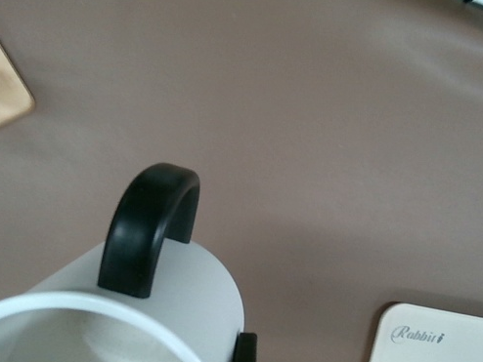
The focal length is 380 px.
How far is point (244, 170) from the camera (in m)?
0.490
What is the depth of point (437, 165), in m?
0.543
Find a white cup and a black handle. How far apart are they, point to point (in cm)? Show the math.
White cup: pixel (40, 349), depth ≈ 16.2 cm
Black handle: pixel (157, 206), depth ≈ 11.3 cm
Offset across the image ≈ 8.7 cm
Depth offset = 16.2 - 11.3 = 4.9 cm
Straight-line distance = √(offset across the image² + depth offset²) = √(8.7² + 4.9²) = 10.0 cm
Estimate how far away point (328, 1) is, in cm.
49.2
